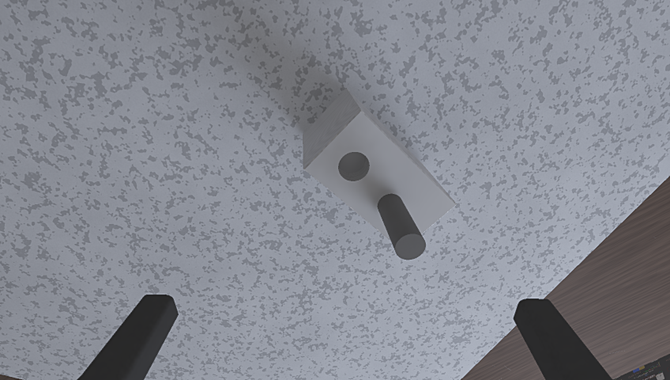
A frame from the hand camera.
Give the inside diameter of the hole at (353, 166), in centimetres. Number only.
1.3
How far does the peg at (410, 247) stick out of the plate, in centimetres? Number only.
3.2
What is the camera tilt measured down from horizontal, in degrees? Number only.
64
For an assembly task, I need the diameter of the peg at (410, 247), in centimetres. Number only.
1.1
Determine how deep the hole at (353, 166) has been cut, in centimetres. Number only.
0.9
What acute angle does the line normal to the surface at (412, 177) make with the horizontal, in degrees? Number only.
90
